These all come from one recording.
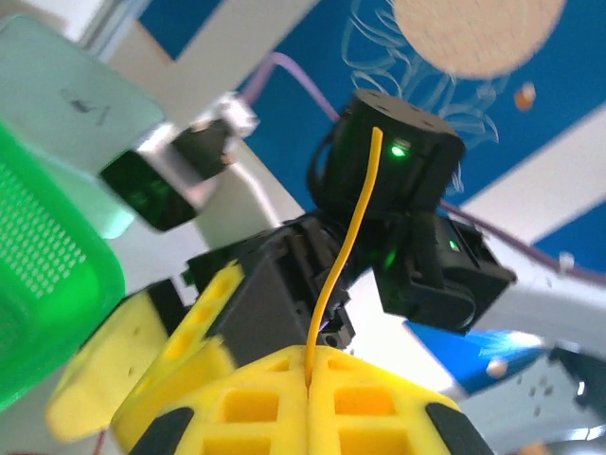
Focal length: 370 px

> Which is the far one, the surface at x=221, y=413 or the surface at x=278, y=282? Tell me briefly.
The surface at x=278, y=282, I'd say.
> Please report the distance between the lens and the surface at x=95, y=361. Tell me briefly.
The depth is 15.5 cm.
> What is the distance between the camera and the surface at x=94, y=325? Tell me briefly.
Roughly 30.3 cm.
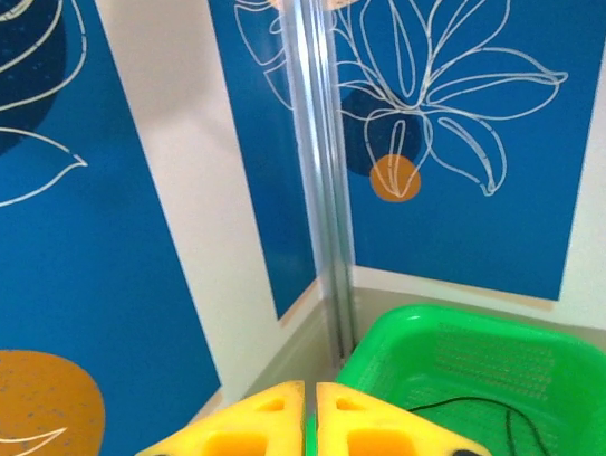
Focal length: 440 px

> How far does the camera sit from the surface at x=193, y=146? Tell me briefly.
Estimated at 37.5 cm.
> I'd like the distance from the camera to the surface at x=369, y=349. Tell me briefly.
50.5 cm, roughly.
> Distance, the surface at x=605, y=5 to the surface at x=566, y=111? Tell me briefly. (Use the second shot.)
roughly 8.6 cm
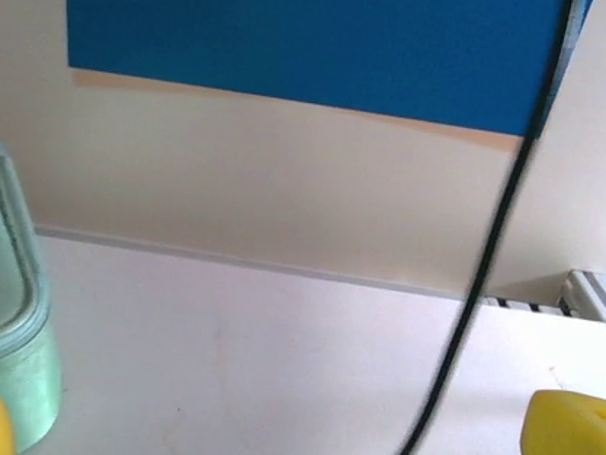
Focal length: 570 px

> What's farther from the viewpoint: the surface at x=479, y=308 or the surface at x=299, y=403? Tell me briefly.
The surface at x=479, y=308, by depth.
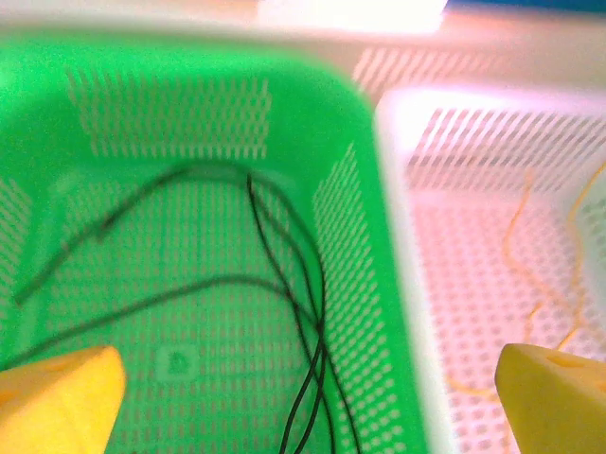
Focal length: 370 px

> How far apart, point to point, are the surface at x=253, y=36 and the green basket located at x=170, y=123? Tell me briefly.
approx 8.5 cm
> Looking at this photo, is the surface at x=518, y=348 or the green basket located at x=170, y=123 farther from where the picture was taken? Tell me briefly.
the green basket located at x=170, y=123
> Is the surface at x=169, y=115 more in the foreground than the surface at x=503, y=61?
yes
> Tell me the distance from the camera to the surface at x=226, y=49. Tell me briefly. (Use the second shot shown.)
I'd say 39.5 cm.
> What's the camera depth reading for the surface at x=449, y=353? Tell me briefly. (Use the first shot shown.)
The depth is 74.2 cm.
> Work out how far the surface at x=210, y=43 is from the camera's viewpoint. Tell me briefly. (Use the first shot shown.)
64.4 cm, roughly.
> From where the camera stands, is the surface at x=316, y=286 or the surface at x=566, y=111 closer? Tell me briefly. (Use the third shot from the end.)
Pretty sure it's the surface at x=566, y=111.
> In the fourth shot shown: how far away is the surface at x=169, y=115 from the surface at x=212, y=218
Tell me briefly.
Somewhere around 8.2 cm.
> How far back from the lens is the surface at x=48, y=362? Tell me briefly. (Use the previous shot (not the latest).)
Close to 30.4 cm.
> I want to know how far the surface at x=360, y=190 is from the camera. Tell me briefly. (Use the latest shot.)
Depth: 23.6 cm.
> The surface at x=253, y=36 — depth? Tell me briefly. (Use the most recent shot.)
Approximately 25.7 cm.
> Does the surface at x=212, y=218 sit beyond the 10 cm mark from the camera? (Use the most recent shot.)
yes
